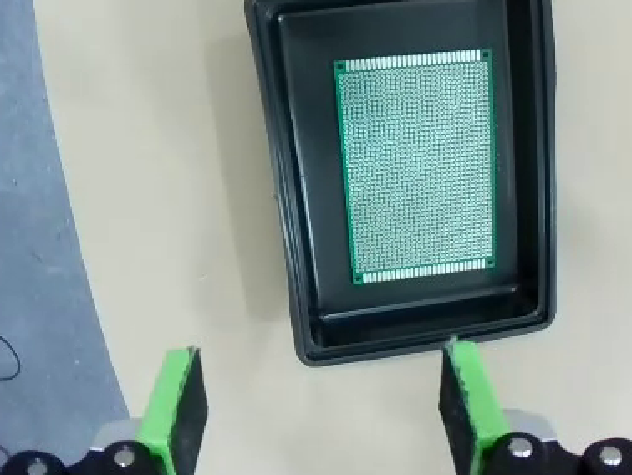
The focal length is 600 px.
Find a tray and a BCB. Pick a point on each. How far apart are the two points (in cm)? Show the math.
Tray: at (291, 198), depth ≈ 28.3 cm
BCB: at (418, 168), depth ≈ 30.4 cm
Offset in the image plane ≈ 6.5 cm
Depth offset = 30.4 - 28.3 = 2.1 cm
Distance = sqrt(offset in the image plane^2 + depth offset^2) = sqrt(6.5^2 + 2.1^2) = 6.8 cm
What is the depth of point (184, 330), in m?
0.329
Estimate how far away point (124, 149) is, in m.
0.298
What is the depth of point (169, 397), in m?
0.129
